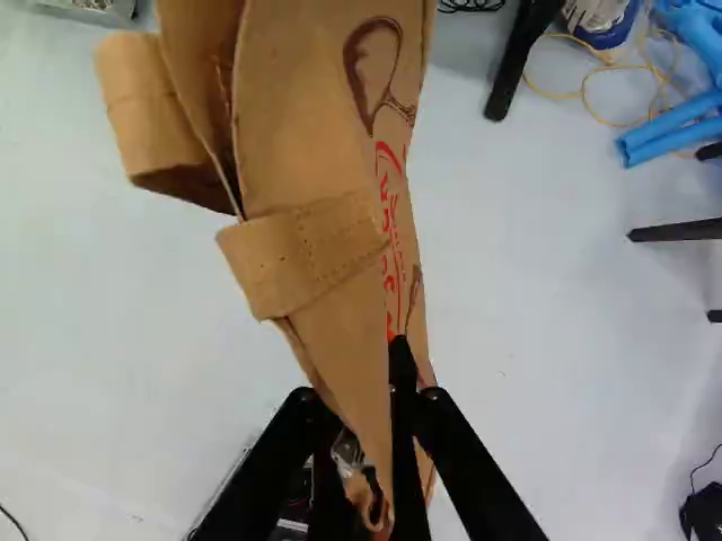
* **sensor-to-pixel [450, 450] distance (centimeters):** 10.3
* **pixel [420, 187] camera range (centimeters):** 86.9
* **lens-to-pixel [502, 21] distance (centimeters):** 82.9
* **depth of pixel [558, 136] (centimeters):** 86.4
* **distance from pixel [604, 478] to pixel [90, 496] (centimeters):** 184.0
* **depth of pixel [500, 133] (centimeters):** 86.1
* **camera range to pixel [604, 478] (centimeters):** 94.0
